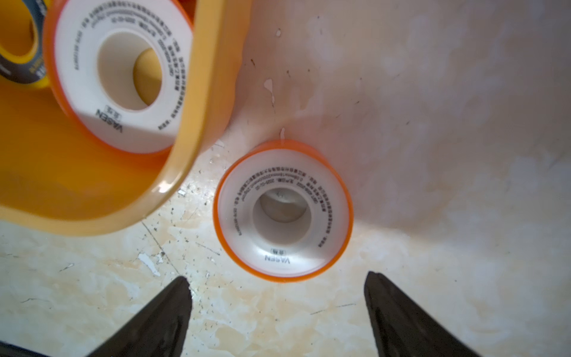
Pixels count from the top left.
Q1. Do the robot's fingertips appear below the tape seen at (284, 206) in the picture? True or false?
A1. true

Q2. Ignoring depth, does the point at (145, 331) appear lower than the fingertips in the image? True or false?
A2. true

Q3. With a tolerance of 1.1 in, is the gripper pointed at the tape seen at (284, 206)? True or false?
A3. true

